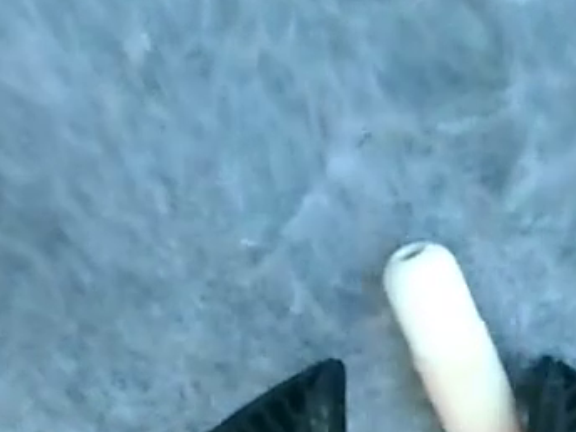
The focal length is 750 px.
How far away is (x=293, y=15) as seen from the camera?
0.103 meters

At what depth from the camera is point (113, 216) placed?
119mm

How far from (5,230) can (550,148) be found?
0.082 meters

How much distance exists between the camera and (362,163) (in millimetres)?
109

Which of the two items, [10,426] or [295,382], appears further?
[10,426]

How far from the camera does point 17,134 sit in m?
0.116

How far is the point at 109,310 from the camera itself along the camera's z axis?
4.94 inches

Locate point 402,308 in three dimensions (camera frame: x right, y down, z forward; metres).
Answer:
(0.017, 0.014, 0.112)

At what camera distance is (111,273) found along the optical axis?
0.123 metres

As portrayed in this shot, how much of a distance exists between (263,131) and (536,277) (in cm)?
4.6

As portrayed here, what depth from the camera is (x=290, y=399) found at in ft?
0.363

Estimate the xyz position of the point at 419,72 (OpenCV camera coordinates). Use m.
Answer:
(0.018, -0.020, 0.102)

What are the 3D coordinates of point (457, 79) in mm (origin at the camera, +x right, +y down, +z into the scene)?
(23, -19, 102)

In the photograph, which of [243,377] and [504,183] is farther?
[243,377]

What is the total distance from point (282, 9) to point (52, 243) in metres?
0.051

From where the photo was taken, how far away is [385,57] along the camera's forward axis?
0.336 feet

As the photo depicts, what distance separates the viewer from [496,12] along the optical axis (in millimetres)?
97

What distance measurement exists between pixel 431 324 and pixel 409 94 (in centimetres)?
3.4

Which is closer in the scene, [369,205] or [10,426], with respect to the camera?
[369,205]

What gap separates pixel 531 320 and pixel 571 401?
0.045ft

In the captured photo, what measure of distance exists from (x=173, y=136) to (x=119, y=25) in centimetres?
1.6
